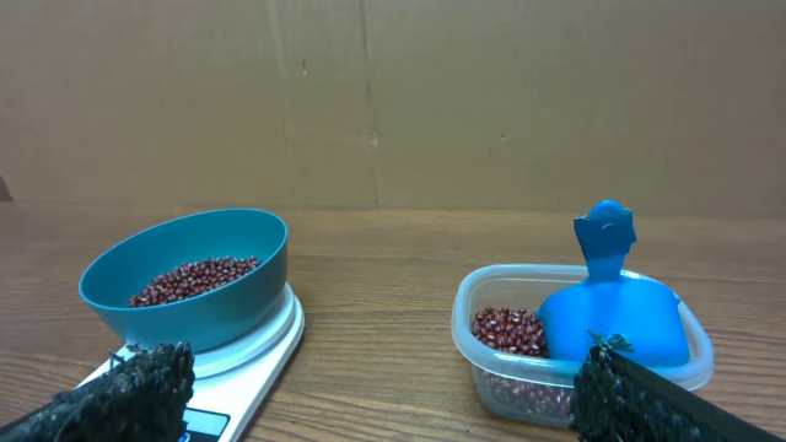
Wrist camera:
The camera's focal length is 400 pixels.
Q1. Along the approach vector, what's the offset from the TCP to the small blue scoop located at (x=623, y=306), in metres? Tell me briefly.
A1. That'd be 0.12 m.

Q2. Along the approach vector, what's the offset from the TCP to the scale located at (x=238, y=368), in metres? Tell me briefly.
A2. That'd be 0.17 m.

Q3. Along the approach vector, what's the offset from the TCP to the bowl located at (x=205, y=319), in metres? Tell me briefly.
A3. That'd be 0.16 m.

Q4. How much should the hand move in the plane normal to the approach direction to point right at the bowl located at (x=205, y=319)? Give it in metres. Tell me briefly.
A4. You'd move 0.14 m to the left and 0.12 m down.

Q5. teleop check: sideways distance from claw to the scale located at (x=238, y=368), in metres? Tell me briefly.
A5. 0.12 m to the left, approximately.

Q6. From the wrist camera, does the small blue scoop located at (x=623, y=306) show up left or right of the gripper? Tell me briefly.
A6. The small blue scoop located at (x=623, y=306)? right.

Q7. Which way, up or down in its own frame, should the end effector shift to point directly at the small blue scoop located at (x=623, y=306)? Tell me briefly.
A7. It's down in the gripper's frame.

